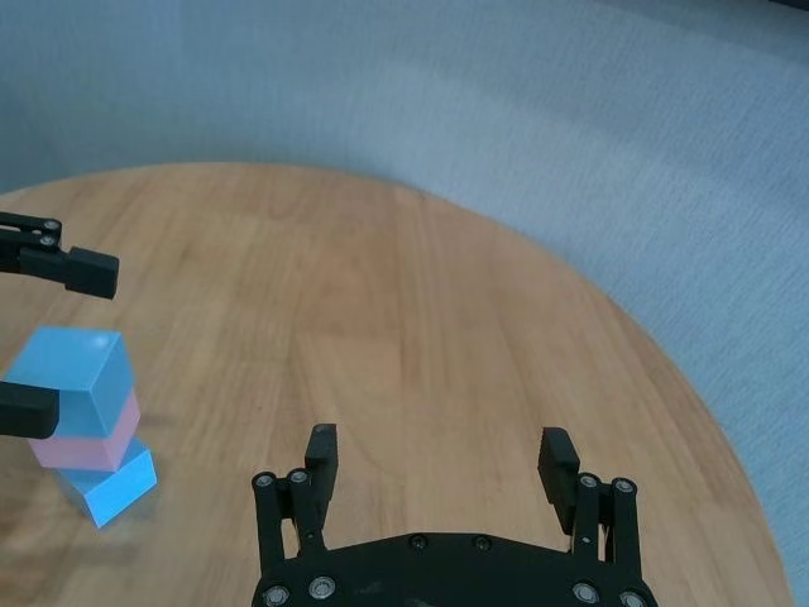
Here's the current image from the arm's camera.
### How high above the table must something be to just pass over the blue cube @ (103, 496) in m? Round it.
It reaches 0.03 m.

